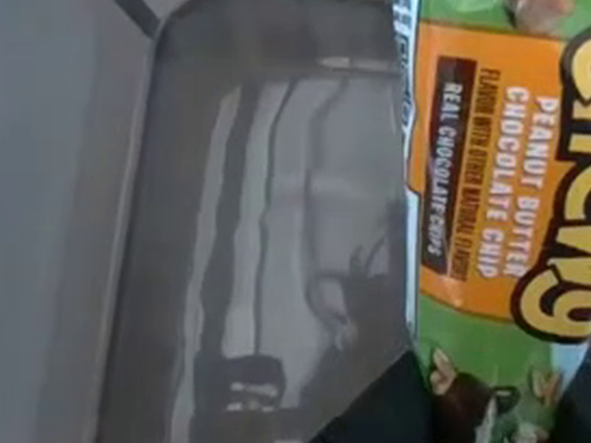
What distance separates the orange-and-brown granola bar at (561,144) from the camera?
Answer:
0.063 metres or so.
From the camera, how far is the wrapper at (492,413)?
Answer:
0.079 metres from the camera.
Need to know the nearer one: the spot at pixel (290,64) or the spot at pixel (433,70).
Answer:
The nearer one is the spot at pixel (433,70).
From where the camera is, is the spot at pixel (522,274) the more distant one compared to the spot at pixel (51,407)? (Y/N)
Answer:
N
